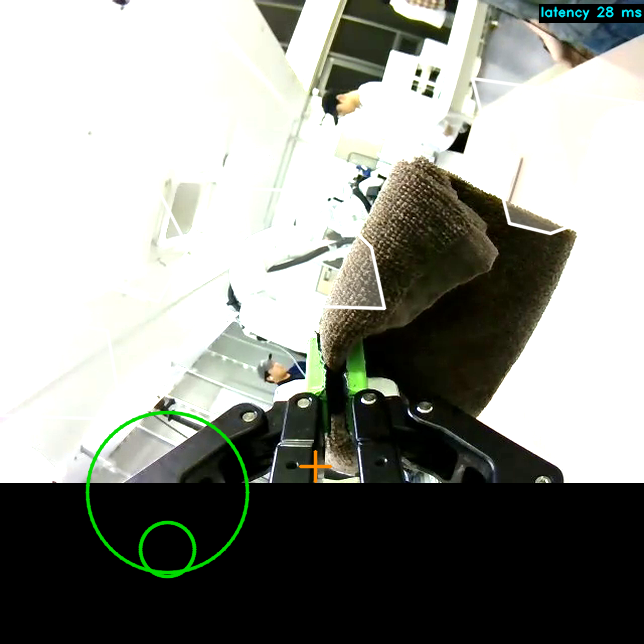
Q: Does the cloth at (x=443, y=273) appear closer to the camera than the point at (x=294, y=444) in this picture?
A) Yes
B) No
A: B) No
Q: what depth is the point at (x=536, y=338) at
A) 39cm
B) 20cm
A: A) 39cm
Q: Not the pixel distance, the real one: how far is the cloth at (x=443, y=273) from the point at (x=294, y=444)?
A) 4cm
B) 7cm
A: B) 7cm
